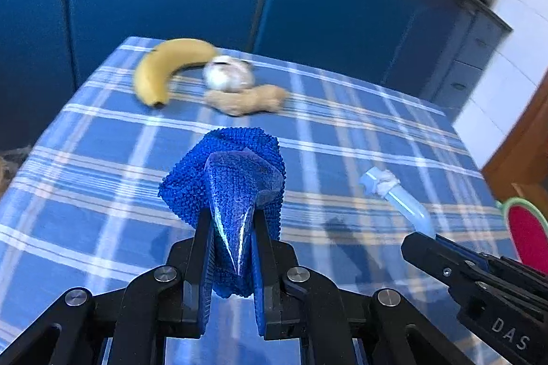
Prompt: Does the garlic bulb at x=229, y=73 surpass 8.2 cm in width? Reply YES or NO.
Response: NO

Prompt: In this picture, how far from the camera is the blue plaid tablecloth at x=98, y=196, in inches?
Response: About 8.0 in

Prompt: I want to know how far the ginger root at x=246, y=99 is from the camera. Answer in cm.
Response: About 30.2 cm

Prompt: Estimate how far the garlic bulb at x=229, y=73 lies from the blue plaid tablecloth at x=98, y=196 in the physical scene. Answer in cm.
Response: About 18.8 cm

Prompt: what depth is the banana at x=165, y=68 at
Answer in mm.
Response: About 314 mm

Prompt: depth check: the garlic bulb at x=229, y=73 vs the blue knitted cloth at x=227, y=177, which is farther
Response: The garlic bulb

